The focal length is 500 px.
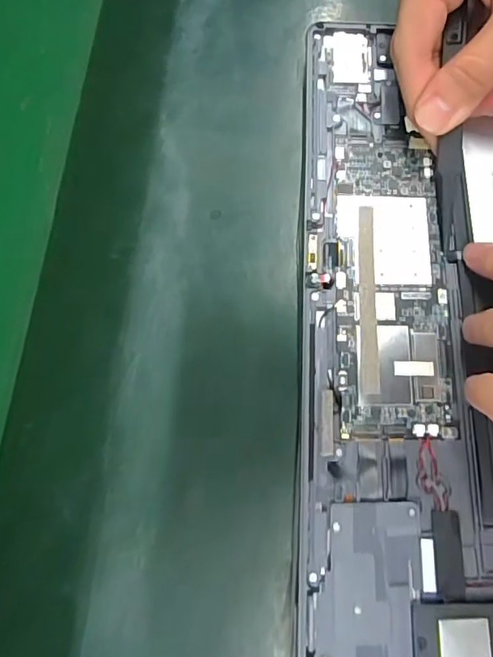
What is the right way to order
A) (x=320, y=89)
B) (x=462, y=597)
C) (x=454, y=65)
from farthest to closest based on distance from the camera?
(x=320, y=89)
(x=462, y=597)
(x=454, y=65)

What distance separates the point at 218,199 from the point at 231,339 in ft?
0.20

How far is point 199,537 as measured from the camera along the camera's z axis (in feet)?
0.69

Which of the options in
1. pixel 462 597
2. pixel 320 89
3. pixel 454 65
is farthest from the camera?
pixel 320 89

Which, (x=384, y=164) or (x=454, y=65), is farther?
(x=384, y=164)

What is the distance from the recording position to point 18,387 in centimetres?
22.2

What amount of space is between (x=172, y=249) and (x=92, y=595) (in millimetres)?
124

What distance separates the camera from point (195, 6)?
0.24 m

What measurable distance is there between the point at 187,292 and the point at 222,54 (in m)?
0.12

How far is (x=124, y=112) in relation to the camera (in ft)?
0.76

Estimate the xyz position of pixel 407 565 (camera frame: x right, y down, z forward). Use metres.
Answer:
(0.056, 0.075, 0.187)

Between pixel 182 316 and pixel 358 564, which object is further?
pixel 182 316

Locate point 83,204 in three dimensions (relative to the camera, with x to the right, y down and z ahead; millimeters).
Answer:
(-71, -59, 230)

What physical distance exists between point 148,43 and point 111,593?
0.23 m

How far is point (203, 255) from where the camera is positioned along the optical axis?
0.22 m

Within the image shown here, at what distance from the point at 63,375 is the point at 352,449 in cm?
11.5

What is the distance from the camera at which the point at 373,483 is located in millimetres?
193

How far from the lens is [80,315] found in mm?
223

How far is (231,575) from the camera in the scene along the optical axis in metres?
0.21

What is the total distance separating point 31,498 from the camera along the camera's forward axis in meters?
0.22

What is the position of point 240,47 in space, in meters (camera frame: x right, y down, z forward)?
(-0.005, -0.145, 0.233)

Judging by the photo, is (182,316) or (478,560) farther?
(182,316)

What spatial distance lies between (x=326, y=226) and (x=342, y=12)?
0.13 meters
